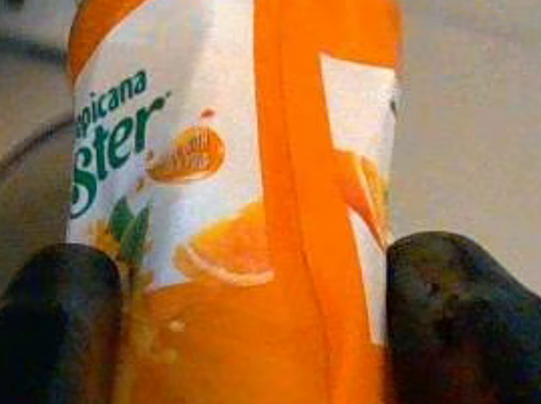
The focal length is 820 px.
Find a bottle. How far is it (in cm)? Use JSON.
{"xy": [236, 33], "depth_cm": 10.4}
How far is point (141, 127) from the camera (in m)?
0.11
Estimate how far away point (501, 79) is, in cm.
73.7
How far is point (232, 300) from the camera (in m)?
0.09
